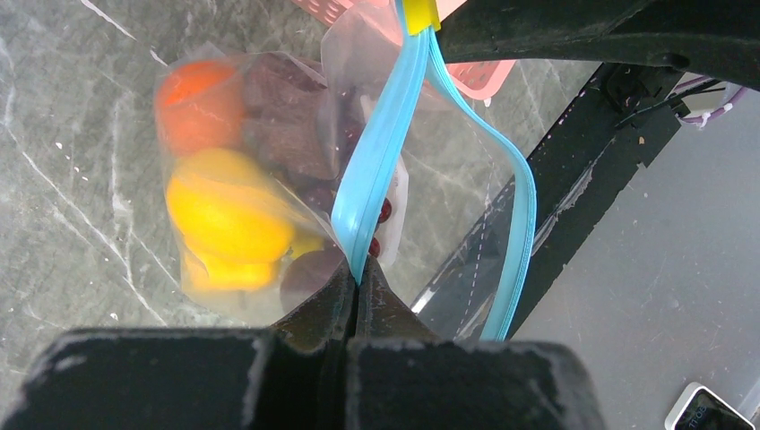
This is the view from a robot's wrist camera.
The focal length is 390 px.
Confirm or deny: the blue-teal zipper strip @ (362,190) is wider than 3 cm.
No
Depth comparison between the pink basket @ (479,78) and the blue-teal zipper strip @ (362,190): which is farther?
Looks like the pink basket.
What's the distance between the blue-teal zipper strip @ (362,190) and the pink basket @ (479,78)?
About 23.3 cm.
